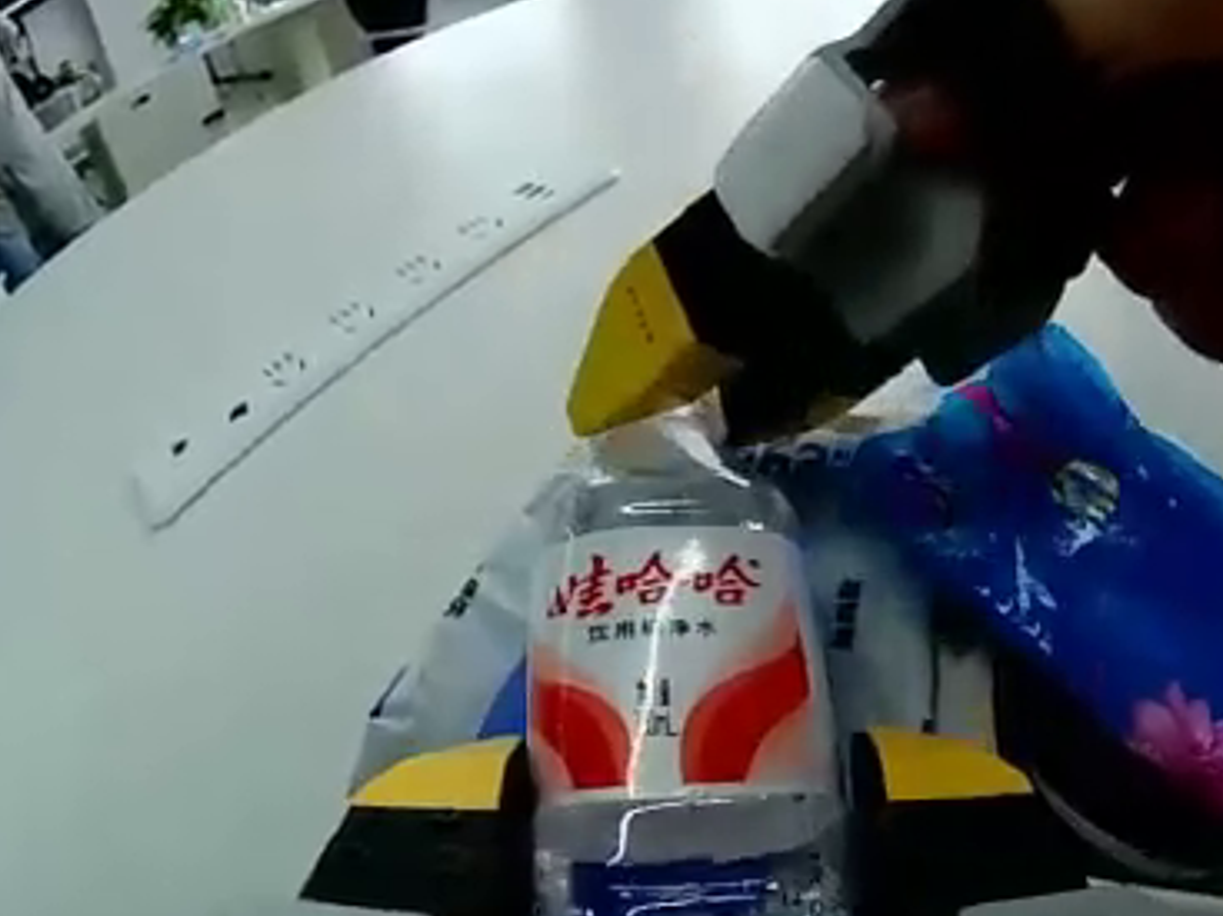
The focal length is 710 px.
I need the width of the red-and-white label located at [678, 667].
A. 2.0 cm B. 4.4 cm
B. 4.4 cm
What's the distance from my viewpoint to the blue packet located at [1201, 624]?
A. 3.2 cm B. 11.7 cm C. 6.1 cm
B. 11.7 cm
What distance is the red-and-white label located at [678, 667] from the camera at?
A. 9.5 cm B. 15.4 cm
A. 9.5 cm
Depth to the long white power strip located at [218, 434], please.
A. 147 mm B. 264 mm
B. 264 mm
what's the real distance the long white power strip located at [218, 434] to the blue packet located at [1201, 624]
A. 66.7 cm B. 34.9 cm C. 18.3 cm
B. 34.9 cm
